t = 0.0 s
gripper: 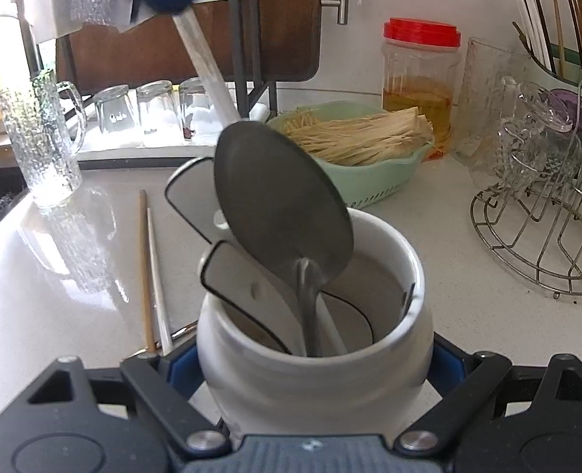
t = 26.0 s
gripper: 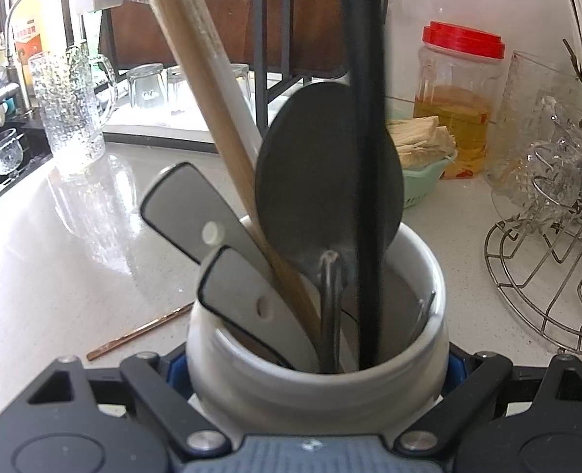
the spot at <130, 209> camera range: 13.5in.
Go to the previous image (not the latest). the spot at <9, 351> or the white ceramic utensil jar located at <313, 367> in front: The white ceramic utensil jar located at <313, 367>.
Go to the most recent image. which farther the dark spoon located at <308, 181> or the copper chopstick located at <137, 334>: The copper chopstick.
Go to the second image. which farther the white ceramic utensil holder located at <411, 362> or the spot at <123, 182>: The spot at <123, 182>.
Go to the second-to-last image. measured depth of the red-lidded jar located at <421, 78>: 14.8in.
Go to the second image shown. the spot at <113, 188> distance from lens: 14.8in.
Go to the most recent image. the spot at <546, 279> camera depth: 10.3in.
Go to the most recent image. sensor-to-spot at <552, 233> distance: 12.0in.
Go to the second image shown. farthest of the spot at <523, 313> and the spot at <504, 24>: The spot at <504, 24>.
